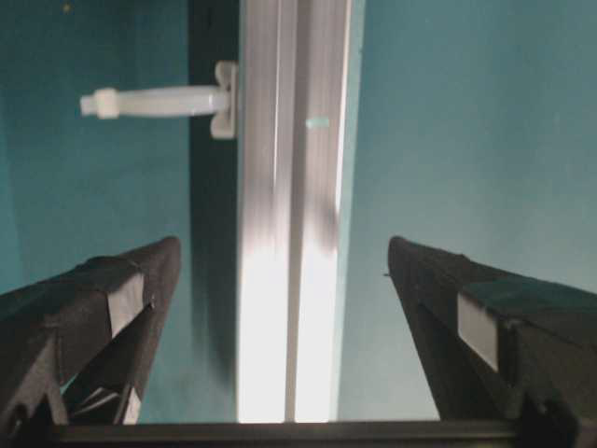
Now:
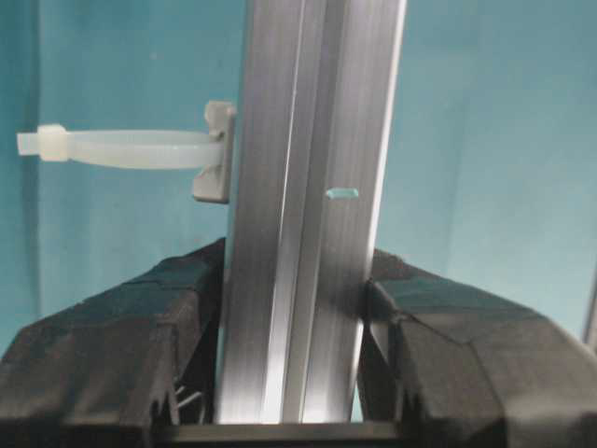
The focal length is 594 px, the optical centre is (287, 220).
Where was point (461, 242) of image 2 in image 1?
out of view
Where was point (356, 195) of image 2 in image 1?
moved
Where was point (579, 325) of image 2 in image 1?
out of view
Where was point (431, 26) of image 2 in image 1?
out of view
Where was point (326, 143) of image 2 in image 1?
moved
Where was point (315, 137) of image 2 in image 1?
moved
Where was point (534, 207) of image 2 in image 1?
out of view
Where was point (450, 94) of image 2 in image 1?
out of view
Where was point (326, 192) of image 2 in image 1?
moved
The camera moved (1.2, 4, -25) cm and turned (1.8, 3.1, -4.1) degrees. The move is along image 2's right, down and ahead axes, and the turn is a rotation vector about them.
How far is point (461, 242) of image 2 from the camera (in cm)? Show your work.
Same point in image 1: out of view, so can't triangulate
Depth ≈ 48.2 cm
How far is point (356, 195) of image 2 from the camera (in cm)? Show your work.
Same point in image 1: it moved, so can't triangulate
Depth ≈ 11.2 cm
